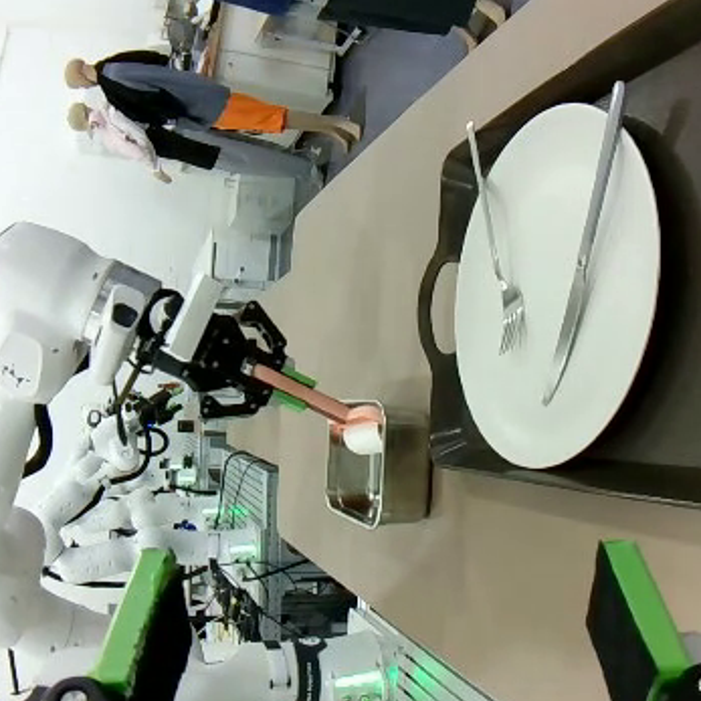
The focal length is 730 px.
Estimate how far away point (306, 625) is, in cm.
214.8
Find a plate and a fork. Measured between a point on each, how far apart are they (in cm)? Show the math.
Plate: at (544, 174), depth ≈ 52.7 cm
Fork: at (512, 299), depth ≈ 56.1 cm
Offset in the image plane ≈ 9.4 cm
Depth offset = 56.1 − 52.7 = 3.4 cm
Distance = √(offset in the image plane² + depth offset²) = √(9.4² + 3.4²) = 10.0 cm
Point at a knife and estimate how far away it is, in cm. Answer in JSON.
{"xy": [574, 306], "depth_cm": 47.9}
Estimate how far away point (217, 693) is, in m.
1.041
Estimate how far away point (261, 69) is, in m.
4.349
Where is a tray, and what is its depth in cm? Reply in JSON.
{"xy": [699, 435], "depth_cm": 38.6}
